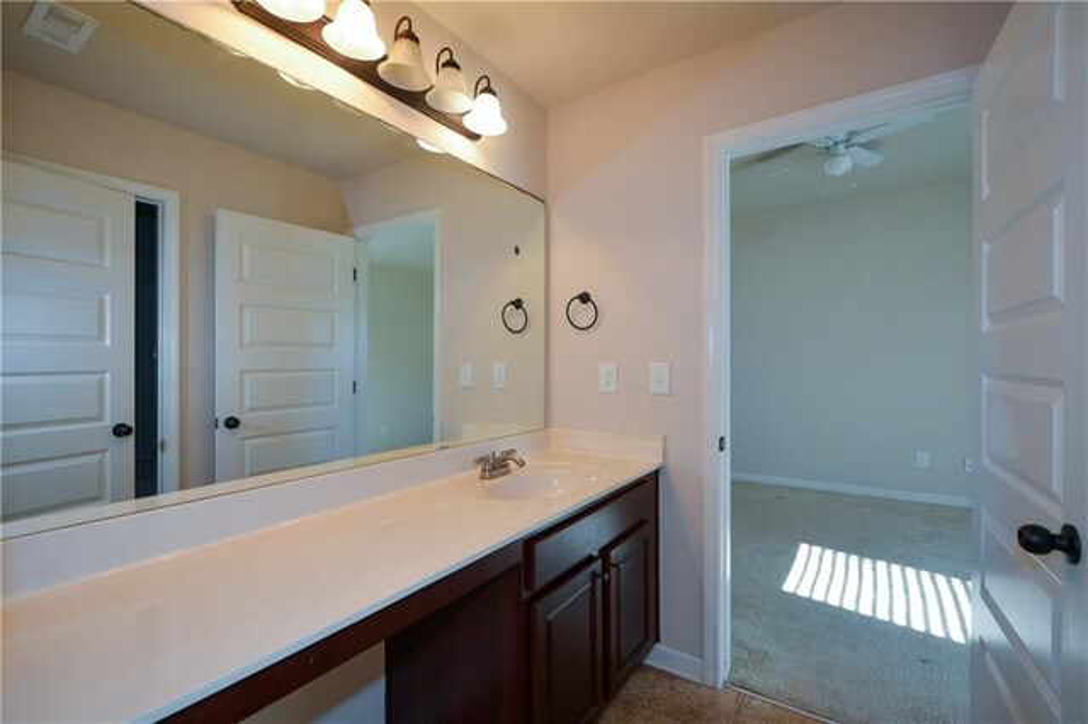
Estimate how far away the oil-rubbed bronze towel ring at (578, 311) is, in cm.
211.7
